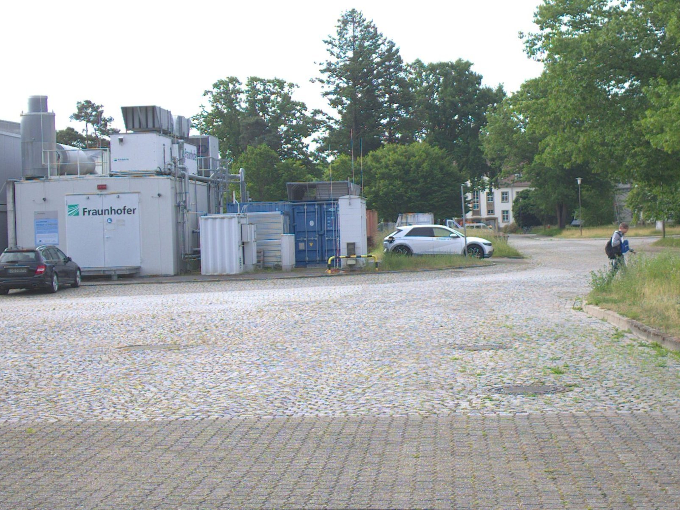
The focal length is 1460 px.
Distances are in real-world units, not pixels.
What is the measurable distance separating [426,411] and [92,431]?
2692mm

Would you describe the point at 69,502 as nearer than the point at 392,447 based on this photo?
Yes

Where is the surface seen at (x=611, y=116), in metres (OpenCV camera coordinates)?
(13.59, -6.91, 72.76)

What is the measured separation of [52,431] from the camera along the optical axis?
11.1 meters

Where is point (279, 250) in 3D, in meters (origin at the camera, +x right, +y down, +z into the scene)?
(-2.27, -0.18, 54.35)

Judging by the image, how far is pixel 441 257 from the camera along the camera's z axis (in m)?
54.5

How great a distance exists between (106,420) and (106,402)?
1.38 metres

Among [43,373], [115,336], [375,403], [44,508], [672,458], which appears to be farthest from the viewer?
[115,336]

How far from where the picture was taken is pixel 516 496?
8.08m

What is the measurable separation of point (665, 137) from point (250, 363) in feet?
166

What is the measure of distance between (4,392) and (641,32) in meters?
58.1

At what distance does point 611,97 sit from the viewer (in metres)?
69.8

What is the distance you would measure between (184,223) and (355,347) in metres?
32.3

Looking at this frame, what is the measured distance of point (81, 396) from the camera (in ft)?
44.8

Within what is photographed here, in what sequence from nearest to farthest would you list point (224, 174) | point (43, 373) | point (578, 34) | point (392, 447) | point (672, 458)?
point (672, 458) < point (392, 447) < point (43, 373) < point (224, 174) < point (578, 34)

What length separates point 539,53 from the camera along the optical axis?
7859cm

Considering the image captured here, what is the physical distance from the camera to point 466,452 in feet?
31.8

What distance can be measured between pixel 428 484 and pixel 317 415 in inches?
120

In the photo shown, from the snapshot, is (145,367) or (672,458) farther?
(145,367)

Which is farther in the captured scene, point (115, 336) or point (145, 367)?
point (115, 336)

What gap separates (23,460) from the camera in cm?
970

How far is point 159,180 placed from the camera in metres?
50.9

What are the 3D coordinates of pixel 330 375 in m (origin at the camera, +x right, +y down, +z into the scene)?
(-0.10, 1.24, 15.18)
